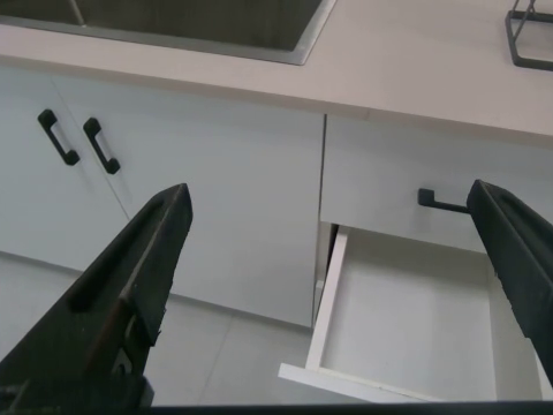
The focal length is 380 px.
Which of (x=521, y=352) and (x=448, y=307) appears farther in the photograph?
(x=448, y=307)

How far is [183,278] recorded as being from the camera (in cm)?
88.2

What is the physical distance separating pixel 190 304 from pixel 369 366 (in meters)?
0.578

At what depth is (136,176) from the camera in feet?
2.081

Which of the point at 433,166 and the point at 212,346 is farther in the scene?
the point at 212,346

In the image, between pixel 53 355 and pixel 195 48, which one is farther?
pixel 195 48

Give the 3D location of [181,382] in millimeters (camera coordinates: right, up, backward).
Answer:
(-232, -425, -926)

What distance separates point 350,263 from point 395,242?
107 mm

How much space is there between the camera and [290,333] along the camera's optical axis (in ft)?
3.214

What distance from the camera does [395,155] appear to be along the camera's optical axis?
17.63 inches

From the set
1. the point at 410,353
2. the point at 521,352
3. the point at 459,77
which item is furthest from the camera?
the point at 410,353

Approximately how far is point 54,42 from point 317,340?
0.524 metres

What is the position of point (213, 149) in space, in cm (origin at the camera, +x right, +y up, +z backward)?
(-8.8, 8.1, -53.2)

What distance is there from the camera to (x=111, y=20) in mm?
857

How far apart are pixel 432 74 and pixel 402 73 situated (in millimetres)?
36

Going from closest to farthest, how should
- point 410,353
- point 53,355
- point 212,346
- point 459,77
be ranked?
point 53,355 → point 459,77 → point 410,353 → point 212,346

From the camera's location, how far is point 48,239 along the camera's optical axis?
3.035ft

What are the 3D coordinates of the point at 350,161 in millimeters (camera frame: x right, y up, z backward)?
(94, 58, -478)

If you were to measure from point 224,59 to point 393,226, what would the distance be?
1.071 feet

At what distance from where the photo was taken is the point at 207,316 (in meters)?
1.018

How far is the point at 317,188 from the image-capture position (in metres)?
0.534

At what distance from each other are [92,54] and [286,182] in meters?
0.293

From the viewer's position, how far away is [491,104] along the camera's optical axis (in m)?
0.397
